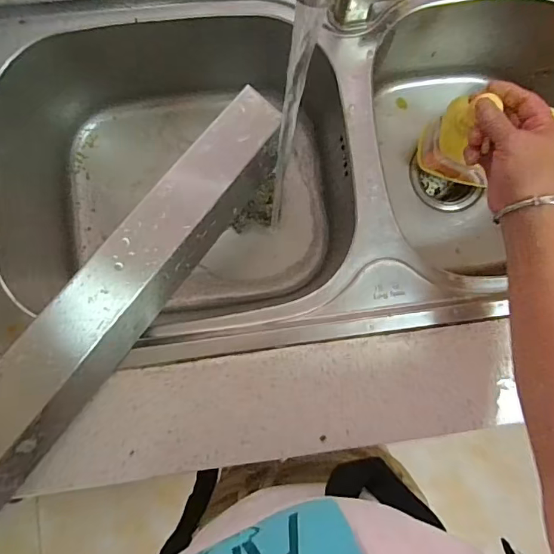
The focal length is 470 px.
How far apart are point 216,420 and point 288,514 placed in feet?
0.63

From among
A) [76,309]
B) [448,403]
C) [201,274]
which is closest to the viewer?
[76,309]

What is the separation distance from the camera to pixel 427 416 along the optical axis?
1.480 ft

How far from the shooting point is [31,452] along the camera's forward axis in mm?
415

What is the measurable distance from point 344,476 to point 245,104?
1.215ft

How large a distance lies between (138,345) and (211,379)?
79mm

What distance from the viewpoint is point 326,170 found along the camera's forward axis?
25.98 inches

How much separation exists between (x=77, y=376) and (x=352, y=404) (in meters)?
0.24

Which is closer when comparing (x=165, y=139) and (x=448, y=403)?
(x=448, y=403)

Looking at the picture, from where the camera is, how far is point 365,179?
0.48 m

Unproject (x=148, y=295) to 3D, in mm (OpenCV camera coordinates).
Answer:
(-116, 15, 444)

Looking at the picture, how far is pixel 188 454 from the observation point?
0.45 meters

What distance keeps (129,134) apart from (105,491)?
3.436 ft

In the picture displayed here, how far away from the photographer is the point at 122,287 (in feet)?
1.39

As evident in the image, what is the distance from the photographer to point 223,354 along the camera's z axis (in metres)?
0.46

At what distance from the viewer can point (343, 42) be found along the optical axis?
49.2cm

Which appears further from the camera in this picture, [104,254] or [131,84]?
[131,84]

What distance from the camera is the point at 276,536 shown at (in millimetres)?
257

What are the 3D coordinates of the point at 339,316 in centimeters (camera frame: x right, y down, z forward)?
(6.4, 3.7, 47.2)

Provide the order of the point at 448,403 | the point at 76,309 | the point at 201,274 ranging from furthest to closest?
the point at 201,274, the point at 448,403, the point at 76,309

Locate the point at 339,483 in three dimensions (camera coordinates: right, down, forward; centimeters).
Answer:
(5.7, 18.1, 43.5)

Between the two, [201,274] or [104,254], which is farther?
[201,274]

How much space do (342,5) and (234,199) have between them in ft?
0.73
